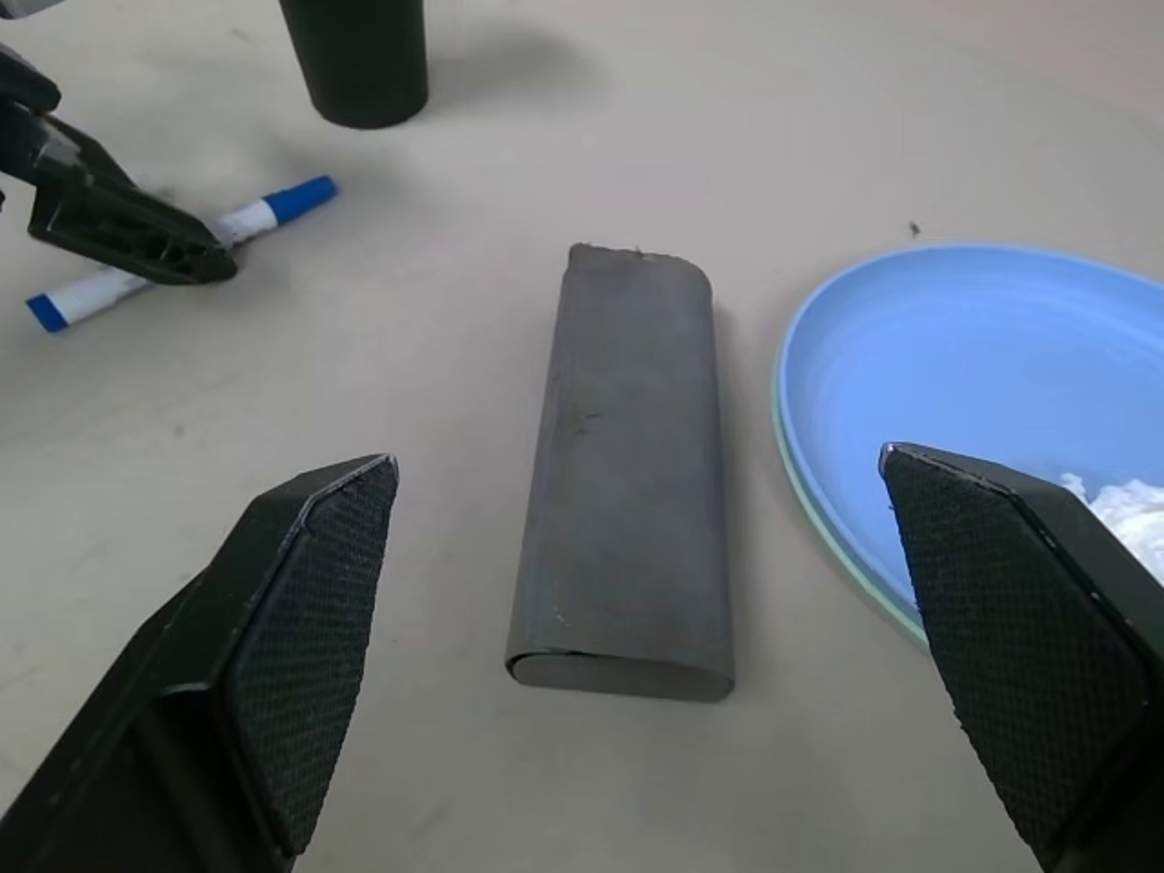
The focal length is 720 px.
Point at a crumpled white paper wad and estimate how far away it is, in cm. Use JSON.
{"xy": [1121, 513], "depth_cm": 21.2}
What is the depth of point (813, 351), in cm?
25.9
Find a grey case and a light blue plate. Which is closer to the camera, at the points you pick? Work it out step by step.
Grey case: at (626, 491), depth ≈ 21.9 cm
Light blue plate: at (946, 382), depth ≈ 26.1 cm
Compare the depths: 21.9 < 26.1
Closer to the camera: grey case
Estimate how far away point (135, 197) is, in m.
0.267
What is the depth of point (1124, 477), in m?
0.240
